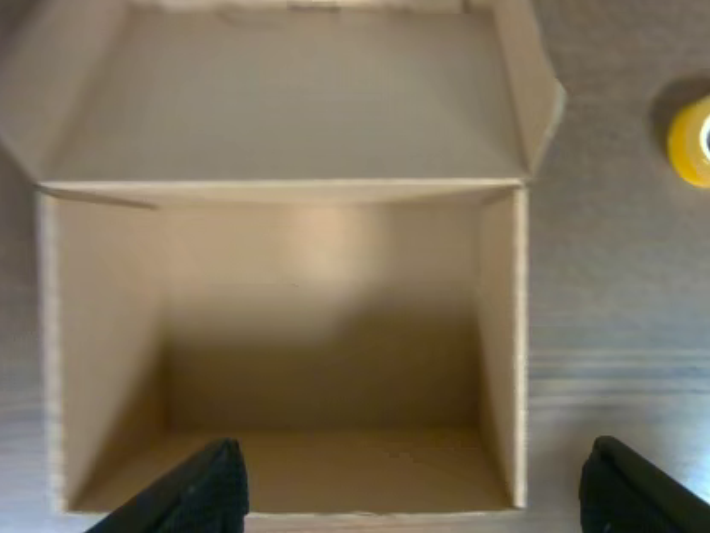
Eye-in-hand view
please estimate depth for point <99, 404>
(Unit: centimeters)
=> 27.0 centimeters
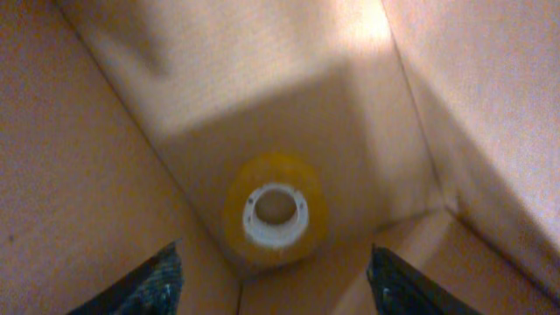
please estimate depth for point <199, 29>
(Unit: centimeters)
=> 13.0 centimeters
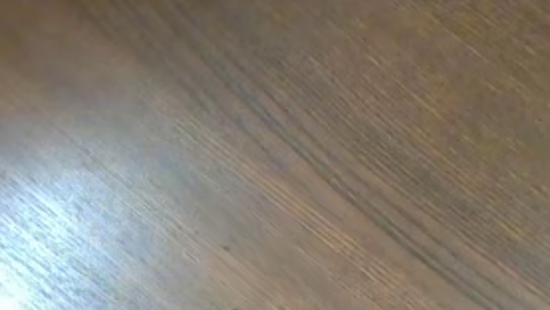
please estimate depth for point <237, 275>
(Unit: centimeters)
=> 33.1 centimeters
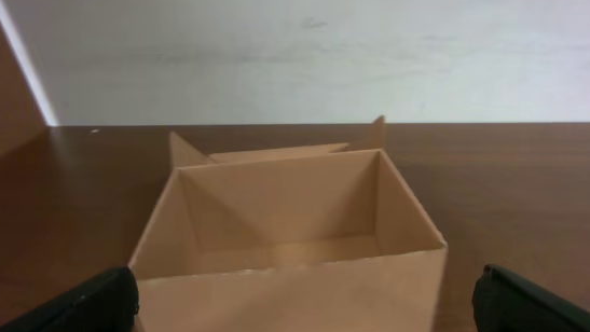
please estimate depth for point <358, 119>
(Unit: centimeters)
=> 62.5 centimeters
